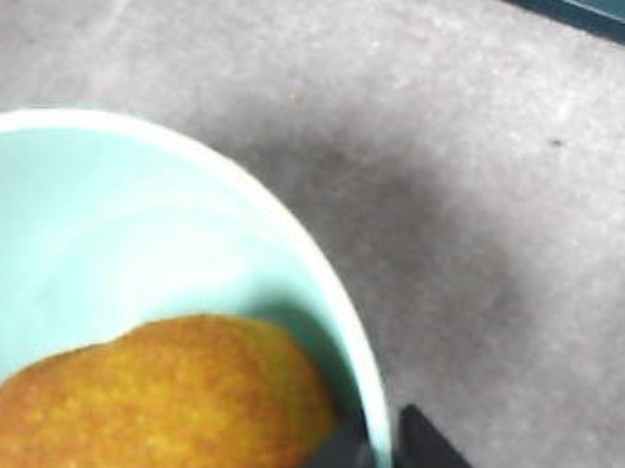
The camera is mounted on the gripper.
Question: Tell me if the surface at x=611, y=165 is nearer to the camera than 300 mm. Return a boolean.
Answer: true

Question: For this image, determine the depth of the surface at x=327, y=197. Measure in mm.
Answer: 178

Question: So how far is the surface at x=611, y=165 from the surface at x=143, y=299? Measure in mm.
Answer: 100

Question: Range to the surface at x=344, y=224? Measure in mm.
Answer: 176

Question: The surface at x=235, y=145 is how far from the camera? Measure in mm.
Answer: 187

